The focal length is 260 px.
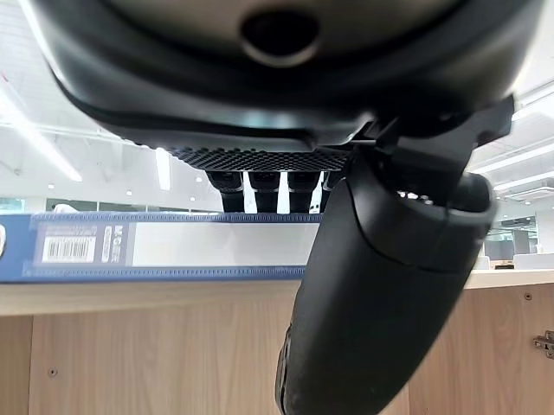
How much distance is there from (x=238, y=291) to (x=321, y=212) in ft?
0.191

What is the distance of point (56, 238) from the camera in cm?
12.8

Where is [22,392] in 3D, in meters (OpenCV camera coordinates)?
(-0.287, 0.187, 0.271)

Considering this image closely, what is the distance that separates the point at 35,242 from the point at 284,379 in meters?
0.137

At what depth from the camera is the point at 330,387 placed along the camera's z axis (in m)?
0.074

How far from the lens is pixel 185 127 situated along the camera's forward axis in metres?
0.053

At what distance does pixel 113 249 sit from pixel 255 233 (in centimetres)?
7.0

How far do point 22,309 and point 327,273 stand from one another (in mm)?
166

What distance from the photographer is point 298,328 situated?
7.5cm

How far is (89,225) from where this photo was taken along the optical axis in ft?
0.420

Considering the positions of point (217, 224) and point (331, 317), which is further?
point (217, 224)

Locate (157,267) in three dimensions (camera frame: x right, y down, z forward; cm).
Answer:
(-6.7, 2.5, 13.2)

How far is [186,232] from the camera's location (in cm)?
13.1

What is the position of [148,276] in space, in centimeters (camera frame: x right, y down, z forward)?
(-7.1, 2.9, 13.2)

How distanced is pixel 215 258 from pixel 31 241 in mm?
90

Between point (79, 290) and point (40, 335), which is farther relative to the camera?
point (40, 335)

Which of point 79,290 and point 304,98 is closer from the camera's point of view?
point 304,98

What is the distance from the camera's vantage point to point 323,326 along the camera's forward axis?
0.065 meters

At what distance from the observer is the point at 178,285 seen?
0.129 metres

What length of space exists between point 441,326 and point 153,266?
12.5 cm

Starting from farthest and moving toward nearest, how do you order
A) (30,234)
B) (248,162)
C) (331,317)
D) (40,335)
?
(40,335)
(30,234)
(248,162)
(331,317)

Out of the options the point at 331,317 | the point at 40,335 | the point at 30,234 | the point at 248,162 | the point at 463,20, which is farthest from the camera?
the point at 40,335

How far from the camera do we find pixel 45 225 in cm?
12.8
